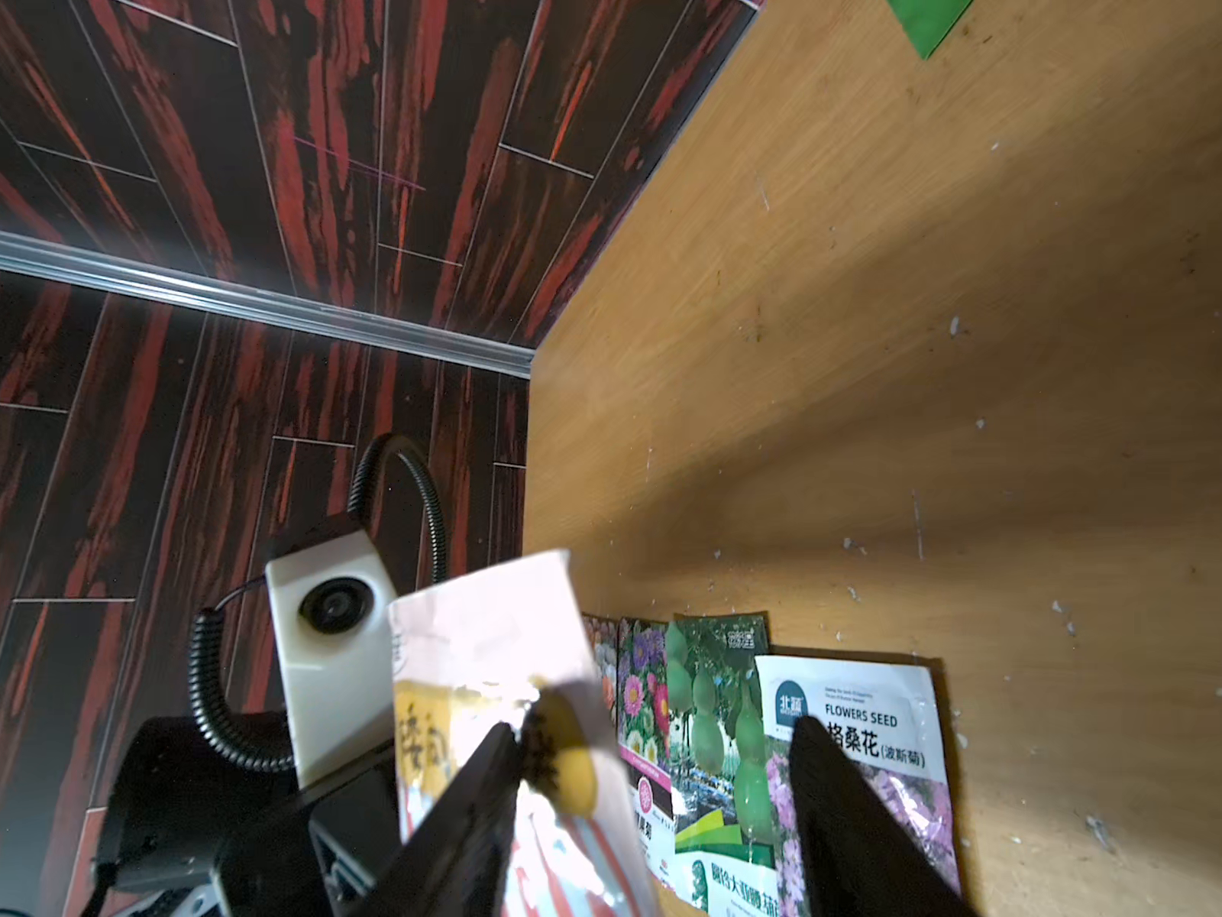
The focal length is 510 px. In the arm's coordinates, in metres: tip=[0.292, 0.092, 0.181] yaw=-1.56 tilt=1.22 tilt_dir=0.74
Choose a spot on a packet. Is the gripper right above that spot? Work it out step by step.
Packet: at (493, 654)
Going straight down, the gripper lands at: (1100, 699)
Error right in the image ≈ -0.017 m
Error up in the image ≈ 0.014 m
Image right, in the arm's axes = (cos(yaw), sin(yaw)) = (cos(-1.56), sin(-1.56)) = (0.011, -1.000)
Image up, in the arm's axes = (-sin(yaw), cos(yaw)) = (1.000, 0.011)
Move = error right × image right + error up × image up = -0.017 × (0.011, -1.000) + 0.014 × (1.000, 0.011) = (0.014, 0.017) m
Goal = tip + move = (0.292, 0.092) + (0.014, 0.017) = (0.306, 0.109) m
Distance to move = √(0.014² + 0.017²) = 0.022 m
Lined up (within 0.02 m)? 0.022 ≥ 0.02, so no
